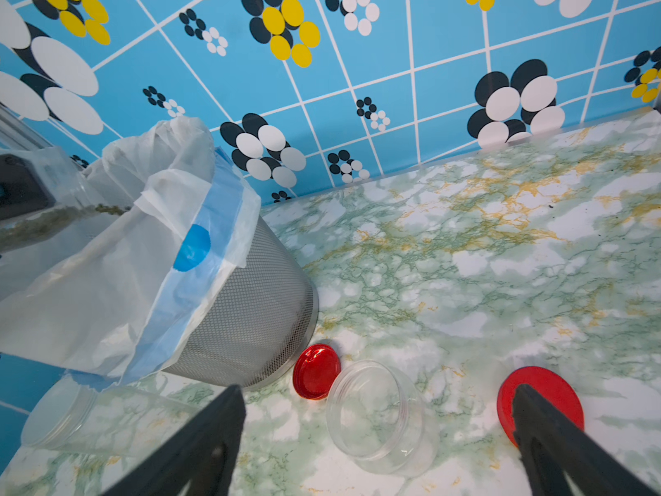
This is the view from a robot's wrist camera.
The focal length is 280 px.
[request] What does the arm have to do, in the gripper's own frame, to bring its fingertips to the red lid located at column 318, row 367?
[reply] left by 72 mm / down by 217 mm / forward by 198 mm
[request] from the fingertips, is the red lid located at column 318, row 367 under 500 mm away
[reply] yes
